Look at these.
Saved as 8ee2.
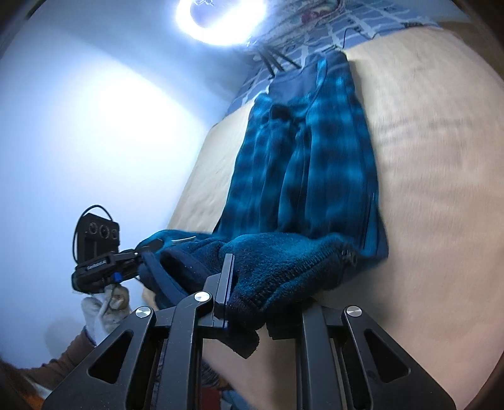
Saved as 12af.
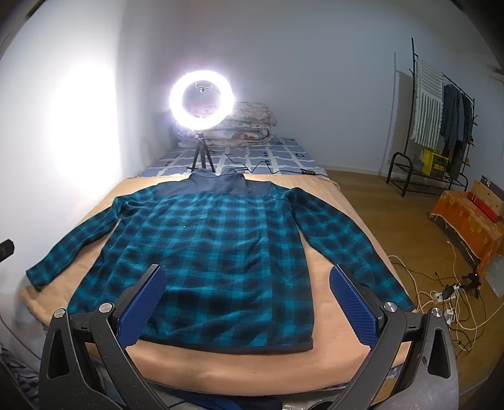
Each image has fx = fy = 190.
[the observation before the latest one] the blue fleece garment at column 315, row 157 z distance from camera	24.0 centimeters.
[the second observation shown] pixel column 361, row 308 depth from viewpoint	7.0 centimeters.
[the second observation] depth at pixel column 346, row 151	203.1 centimeters.
